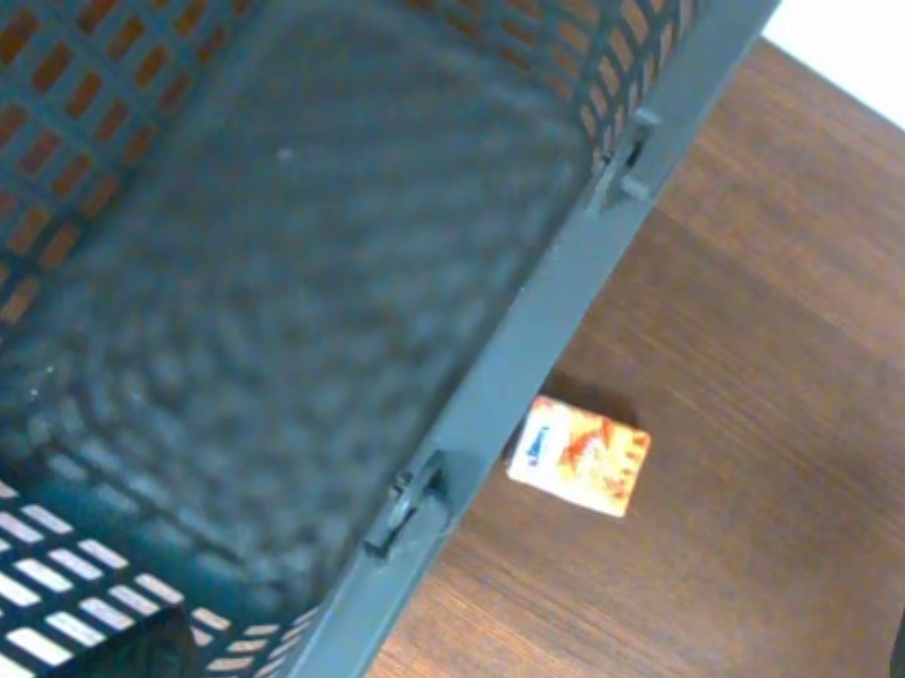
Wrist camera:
Exercise: find the lateral displacement from the fingertips to the basket at (247, 221).
=> That's 7.2 inches to the left.
How far in front of the end effector tip, along its axis, is the basket at (247, 221)?
=> Around 14.0 inches to go.
